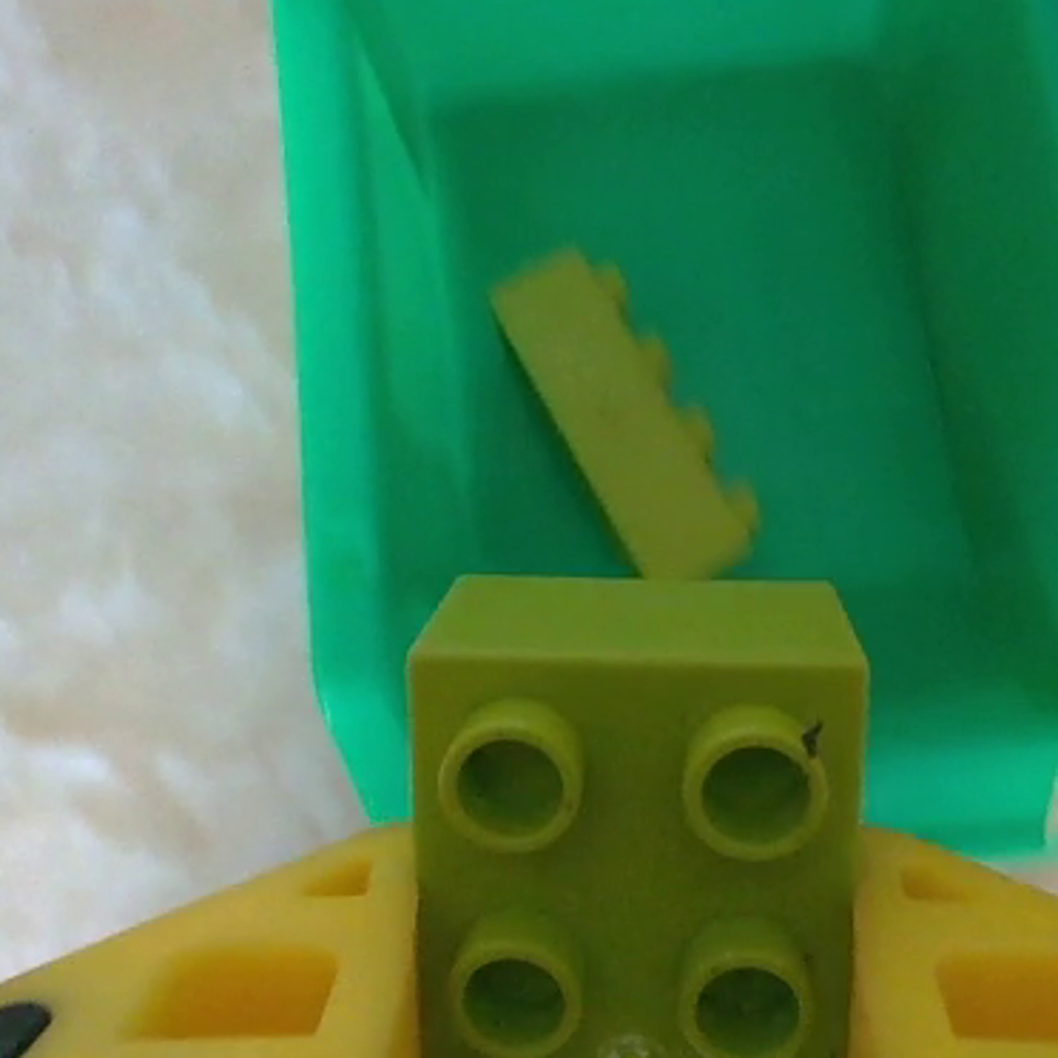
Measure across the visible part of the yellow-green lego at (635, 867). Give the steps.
Real span ~ 2.8 cm
Opposite edges: (419, 867), (851, 867)
Apparent span = 851 - 419 = 432 px
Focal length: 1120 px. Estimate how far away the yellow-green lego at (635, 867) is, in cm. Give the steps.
Depth = focal length * real span / apparent span = 1120 * 2.8 / 432 = 7.3 cm
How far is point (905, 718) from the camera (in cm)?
20.0
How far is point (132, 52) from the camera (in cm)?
25.1
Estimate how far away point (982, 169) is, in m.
0.188
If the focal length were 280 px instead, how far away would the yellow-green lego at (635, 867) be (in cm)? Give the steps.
Depth = focal length * real span / apparent span = 280 * 2.8 / 432 = 1.8 cm
